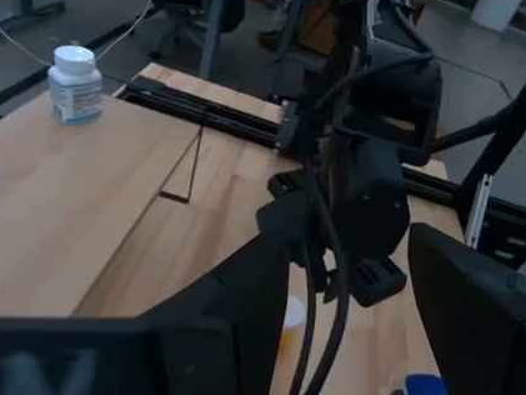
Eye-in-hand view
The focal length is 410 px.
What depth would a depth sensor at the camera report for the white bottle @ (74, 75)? 456 millimetres.
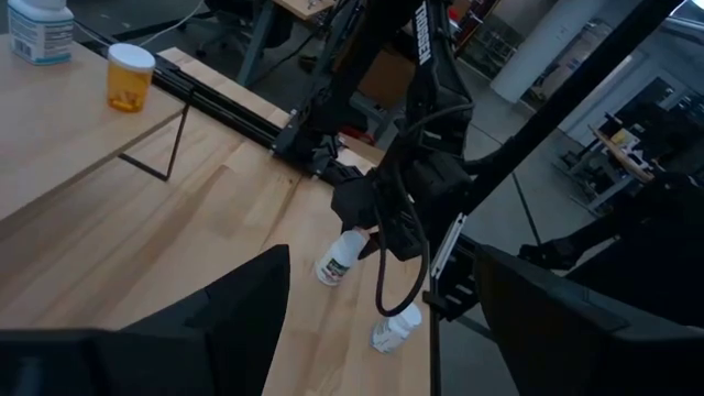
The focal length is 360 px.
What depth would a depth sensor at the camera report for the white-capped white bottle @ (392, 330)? 526 millimetres.
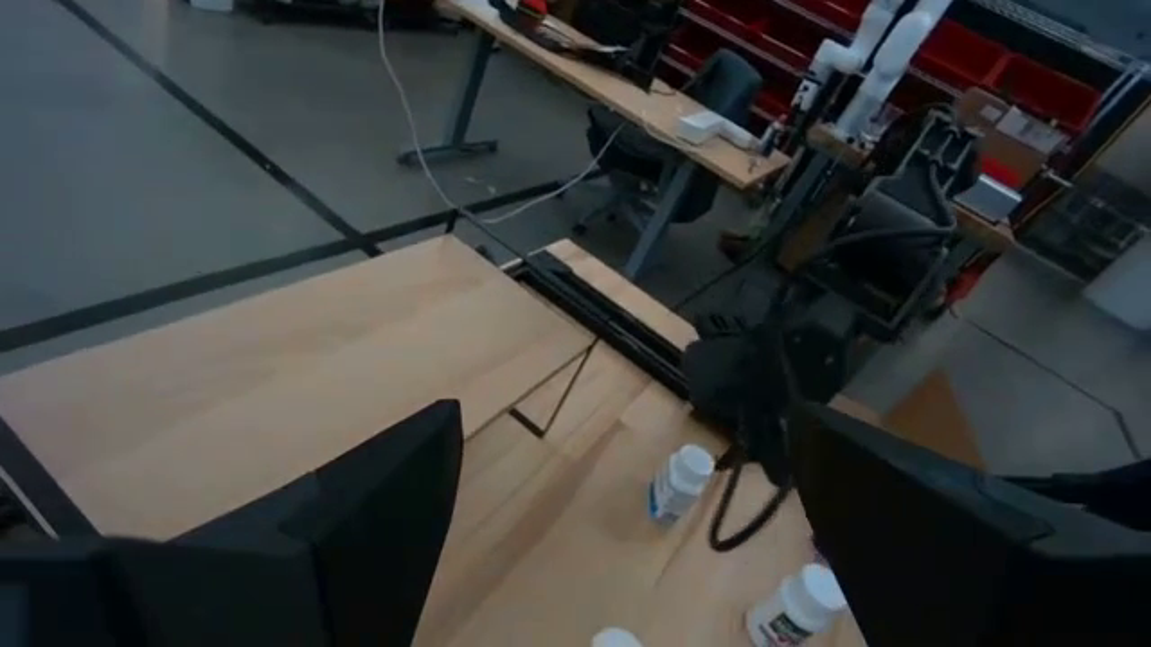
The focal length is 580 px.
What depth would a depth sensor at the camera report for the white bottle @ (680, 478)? 596 millimetres.
